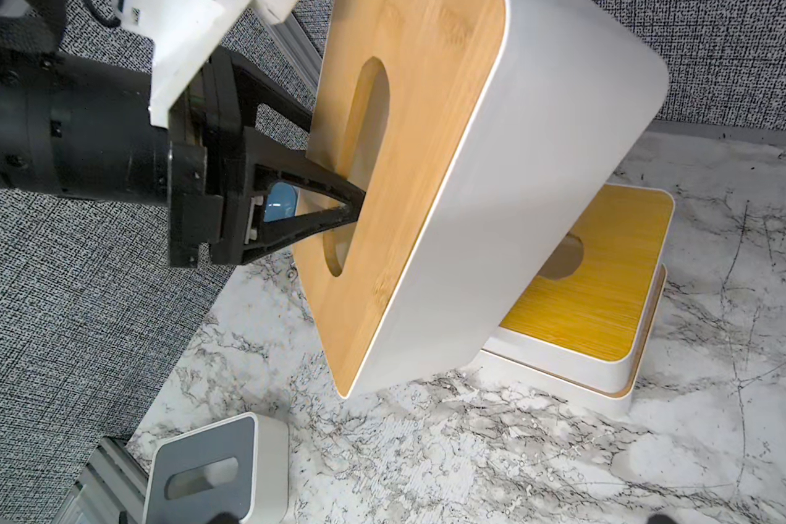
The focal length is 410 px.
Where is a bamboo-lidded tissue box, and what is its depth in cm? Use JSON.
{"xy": [489, 90], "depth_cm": 12.8}
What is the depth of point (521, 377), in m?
0.484
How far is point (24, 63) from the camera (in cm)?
15.6
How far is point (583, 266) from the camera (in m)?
0.299
